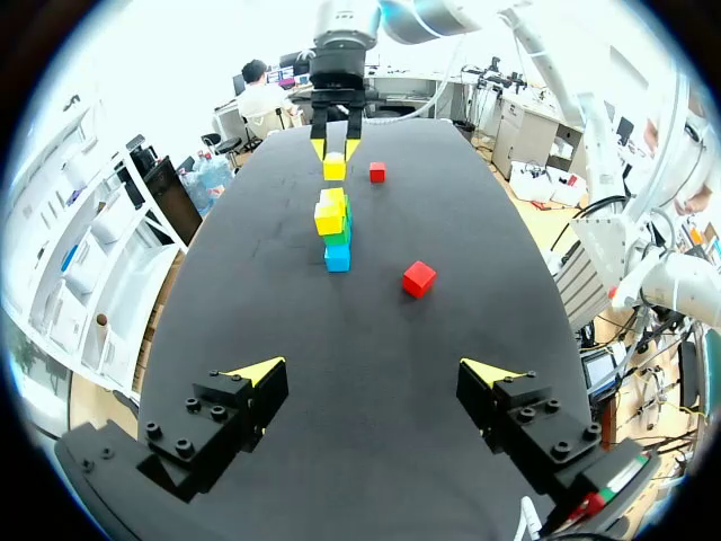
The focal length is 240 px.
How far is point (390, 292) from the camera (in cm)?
31.3
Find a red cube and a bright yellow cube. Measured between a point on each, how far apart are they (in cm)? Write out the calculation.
Red cube: pixel (419, 276), depth ~ 29.3 cm
Bright yellow cube: pixel (331, 196), depth ~ 30.0 cm
Offset in the image plane ~ 15.5 cm
Depth offset = 30.0 - 29.3 = 0.7 cm
Total distance = sqrt(offset in the image plane**2 + depth offset**2) = sqrt(15.5**2 + 0.7**2) = 15.5 cm
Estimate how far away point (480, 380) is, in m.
0.080
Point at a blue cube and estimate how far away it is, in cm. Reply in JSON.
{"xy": [336, 254], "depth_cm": 31.8}
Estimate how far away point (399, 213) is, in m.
0.406
